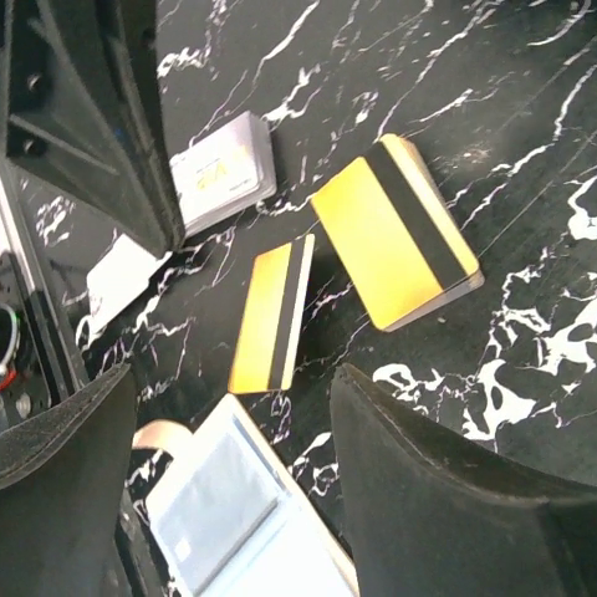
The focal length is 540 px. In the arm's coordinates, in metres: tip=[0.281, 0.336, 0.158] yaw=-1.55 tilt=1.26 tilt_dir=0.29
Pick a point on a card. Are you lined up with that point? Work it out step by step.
Card: at (269, 336)
Going straight down, the gripper lands at: (426, 409)
Error right in the image ≈ -0.089 m
Error up in the image ≈ 0.050 m
Image right, in the arm's axes = (cos(yaw), sin(yaw)) = (cos(-1.55), sin(-1.55)) = (0.021, -1.000)
Image up, in the arm's axes = (-sin(yaw), cos(yaw)) = (1.000, 0.021)
Move = error right · image right + error up · image up = -0.089 · (0.021, -1.000) + 0.050 · (1.000, 0.021) = (0.048, 0.090) m
New position = tip + move = (0.281, 0.336) + (0.048, 0.090) = (0.329, 0.426) m
Length of the move = √(0.048² + 0.090²) = 0.102 m
Lined up (within 0.02 m)? 0.102 ≥ 0.02, so no
